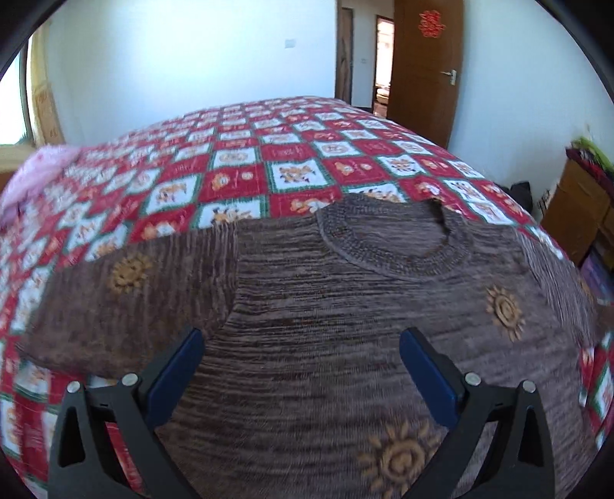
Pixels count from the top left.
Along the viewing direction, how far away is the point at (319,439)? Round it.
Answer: 11 centimetres
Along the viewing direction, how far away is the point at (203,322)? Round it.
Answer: 16 centimetres
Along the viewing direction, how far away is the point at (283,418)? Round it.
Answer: 12 centimetres
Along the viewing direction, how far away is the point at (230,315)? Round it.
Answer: 17 centimetres
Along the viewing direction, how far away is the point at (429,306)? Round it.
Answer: 17 centimetres
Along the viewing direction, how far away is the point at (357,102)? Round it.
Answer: 328 centimetres
